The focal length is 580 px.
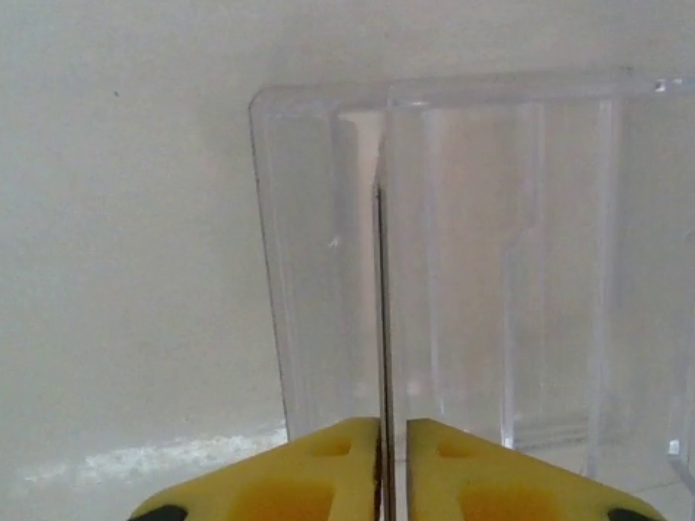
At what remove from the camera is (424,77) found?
138mm

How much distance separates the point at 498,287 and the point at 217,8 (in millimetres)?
99

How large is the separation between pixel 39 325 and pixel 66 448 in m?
0.036

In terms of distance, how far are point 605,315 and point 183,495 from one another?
129 millimetres

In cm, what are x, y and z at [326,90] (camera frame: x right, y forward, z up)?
(-0.5, 13.9, 4.1)

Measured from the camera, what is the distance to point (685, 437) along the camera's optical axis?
172mm

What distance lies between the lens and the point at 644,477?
17.5cm

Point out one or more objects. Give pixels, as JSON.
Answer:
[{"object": "clear acrylic stand", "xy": [508, 255]}]

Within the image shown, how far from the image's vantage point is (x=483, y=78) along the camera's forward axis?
13.9cm

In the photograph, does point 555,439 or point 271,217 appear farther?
point 555,439

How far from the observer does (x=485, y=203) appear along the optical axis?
14.8 centimetres

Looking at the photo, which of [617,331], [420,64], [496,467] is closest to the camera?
[496,467]

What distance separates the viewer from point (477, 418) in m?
0.166

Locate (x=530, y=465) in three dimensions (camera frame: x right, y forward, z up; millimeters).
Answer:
(24, 74, -26)

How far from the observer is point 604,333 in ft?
0.525

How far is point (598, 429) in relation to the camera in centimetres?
16.9

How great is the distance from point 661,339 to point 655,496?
5.5 cm

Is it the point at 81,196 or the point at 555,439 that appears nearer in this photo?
the point at 81,196
